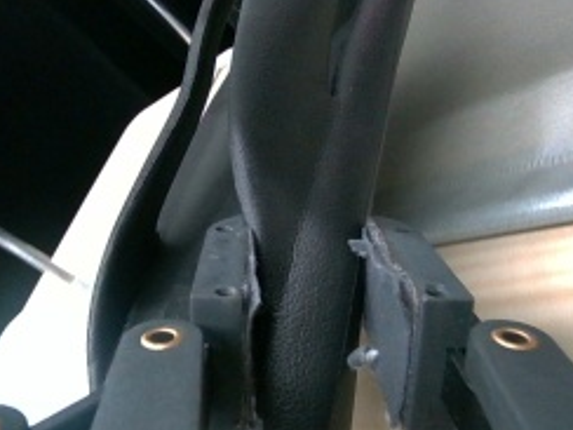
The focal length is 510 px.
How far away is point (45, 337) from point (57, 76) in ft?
3.75

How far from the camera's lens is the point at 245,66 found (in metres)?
0.12

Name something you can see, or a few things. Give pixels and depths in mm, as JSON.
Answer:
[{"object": "black strap", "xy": [301, 233], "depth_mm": 101}]

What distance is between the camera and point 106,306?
0.14 m

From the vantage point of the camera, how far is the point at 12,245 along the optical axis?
0.34 m

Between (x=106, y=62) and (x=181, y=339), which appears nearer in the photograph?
(x=181, y=339)

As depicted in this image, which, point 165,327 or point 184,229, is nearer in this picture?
point 165,327

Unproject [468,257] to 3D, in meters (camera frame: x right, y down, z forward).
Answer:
(0.063, 0.015, 0.181)

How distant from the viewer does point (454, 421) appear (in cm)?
7.2

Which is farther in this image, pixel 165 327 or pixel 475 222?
pixel 475 222

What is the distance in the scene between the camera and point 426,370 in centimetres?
7.4

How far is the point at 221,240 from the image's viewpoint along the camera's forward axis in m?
0.10

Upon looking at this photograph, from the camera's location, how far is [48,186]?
1.28m

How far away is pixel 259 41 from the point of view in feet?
0.38

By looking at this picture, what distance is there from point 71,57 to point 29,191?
42.0cm

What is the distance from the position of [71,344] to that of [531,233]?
32.7 centimetres

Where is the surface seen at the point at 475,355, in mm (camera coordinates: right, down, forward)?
(25, 18, 67)

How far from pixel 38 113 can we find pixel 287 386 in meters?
1.41
